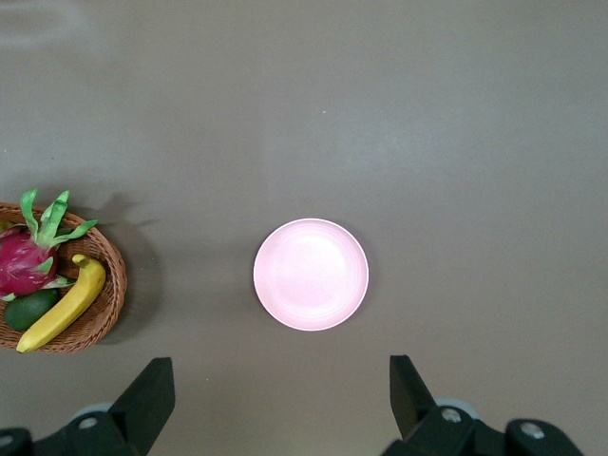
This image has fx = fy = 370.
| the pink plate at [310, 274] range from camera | 0.645 meters |
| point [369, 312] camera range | 0.657 meters |
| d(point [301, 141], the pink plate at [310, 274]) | 0.230 meters |
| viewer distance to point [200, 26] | 0.614 meters |
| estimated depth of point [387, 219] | 0.639 meters |
